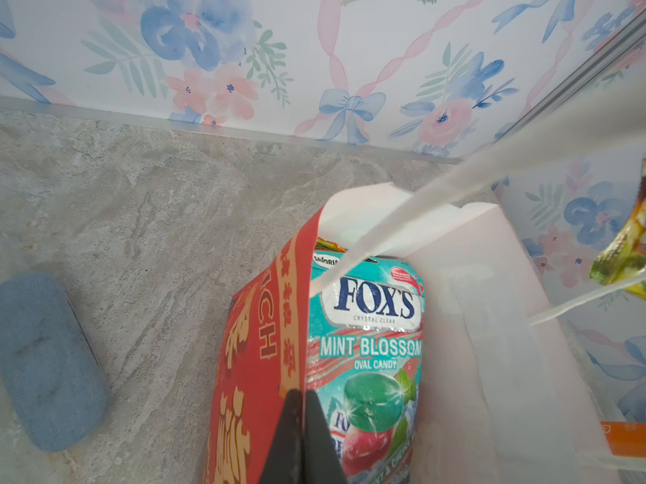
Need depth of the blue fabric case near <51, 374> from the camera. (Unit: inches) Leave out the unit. 9.4
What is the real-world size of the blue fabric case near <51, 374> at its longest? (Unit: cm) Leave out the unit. 15.7
